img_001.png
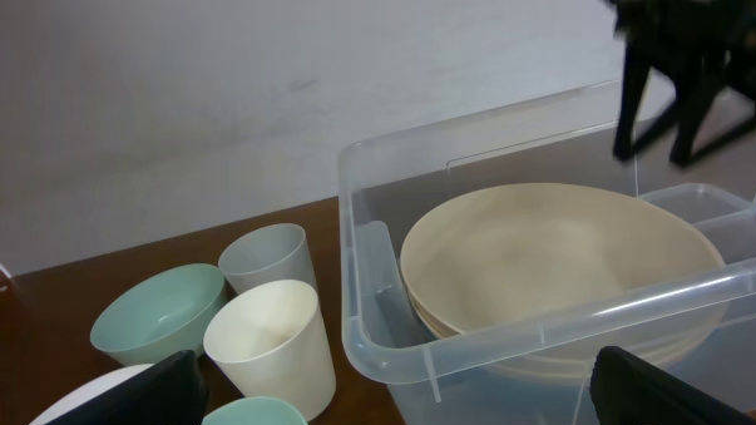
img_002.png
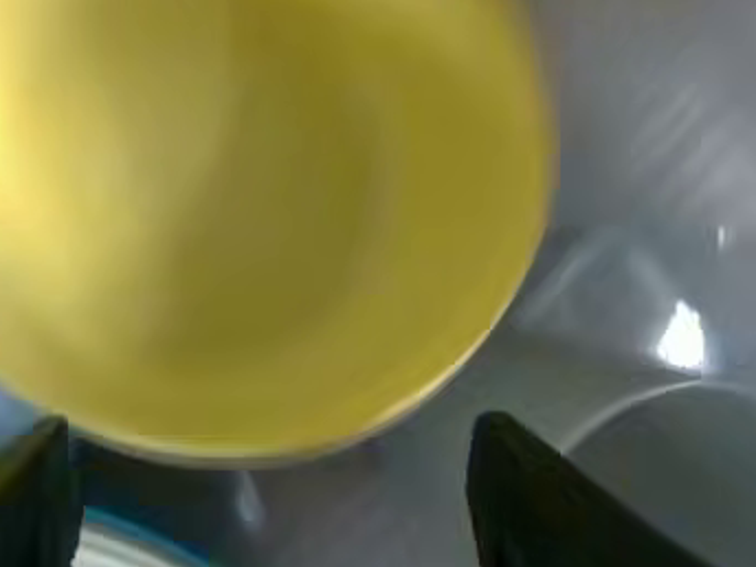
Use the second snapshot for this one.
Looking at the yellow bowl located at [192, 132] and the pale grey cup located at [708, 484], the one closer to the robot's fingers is the yellow bowl.
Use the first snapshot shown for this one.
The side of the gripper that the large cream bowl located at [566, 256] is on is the right.
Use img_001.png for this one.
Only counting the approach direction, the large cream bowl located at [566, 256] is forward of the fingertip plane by 234 mm.
